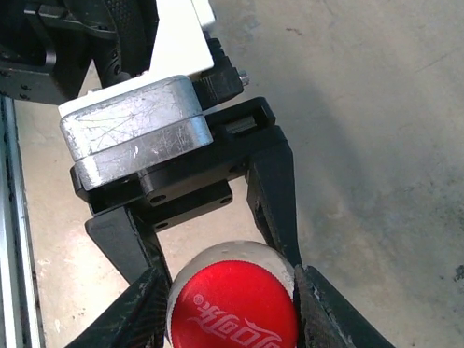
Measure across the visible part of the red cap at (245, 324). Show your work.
Actual size ~ 2.8 cm
Opposite edges: (171, 324), (296, 324)
Apparent size = 296 - 171 = 125 px
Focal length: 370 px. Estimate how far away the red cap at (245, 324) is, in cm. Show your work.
Distance = focal length * actual size / apparent size = 370 * 2.8 / 125 = 8.3 cm
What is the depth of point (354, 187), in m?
0.373
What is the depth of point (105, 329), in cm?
6.2
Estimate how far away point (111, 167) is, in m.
0.106
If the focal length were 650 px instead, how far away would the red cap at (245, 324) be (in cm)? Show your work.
Distance = focal length * actual size / apparent size = 650 * 2.8 / 125 = 14.6 cm
